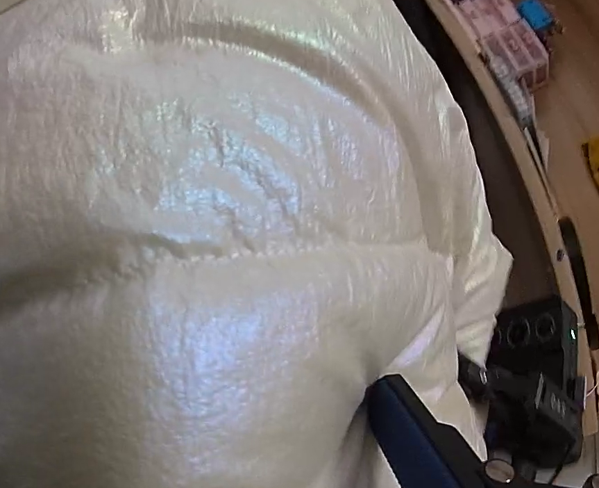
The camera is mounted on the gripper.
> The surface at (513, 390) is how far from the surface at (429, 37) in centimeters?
94.4
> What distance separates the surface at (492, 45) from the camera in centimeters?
98.6
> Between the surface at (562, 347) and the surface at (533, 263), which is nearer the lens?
surface at (562, 347)
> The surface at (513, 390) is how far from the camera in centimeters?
23.5
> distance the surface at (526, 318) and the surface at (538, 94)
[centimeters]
102.4
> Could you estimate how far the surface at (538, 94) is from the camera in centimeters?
106.5
